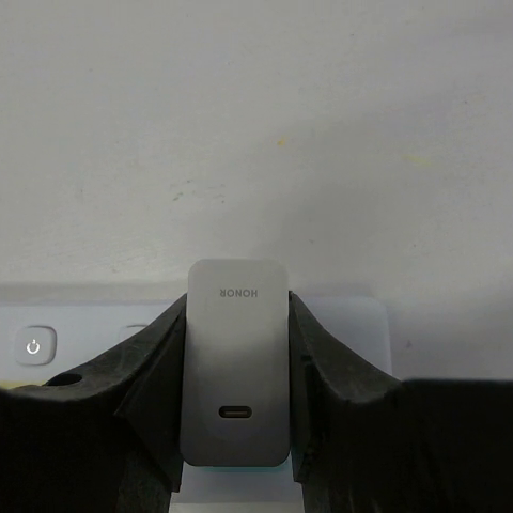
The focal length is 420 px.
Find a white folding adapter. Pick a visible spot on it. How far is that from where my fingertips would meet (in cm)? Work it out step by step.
Where the fingertips would meet: at (240, 306), depth ≈ 14.9 cm
White folding adapter: at (236, 376), depth ≈ 11.8 cm
Forward = object depth − fingertip depth = 11.8 − 14.9 = -3.1 cm
Right of the fingertips ≈ 0.0 cm
Down from the fingertips ≈ 1.6 cm
Straight-line distance = √(forward² + right² + down²) = √((-3.1)² + 0.0² + 1.6²) = 3.5 cm
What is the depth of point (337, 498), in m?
0.06
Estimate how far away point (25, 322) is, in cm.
16.6
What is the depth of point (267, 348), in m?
0.12
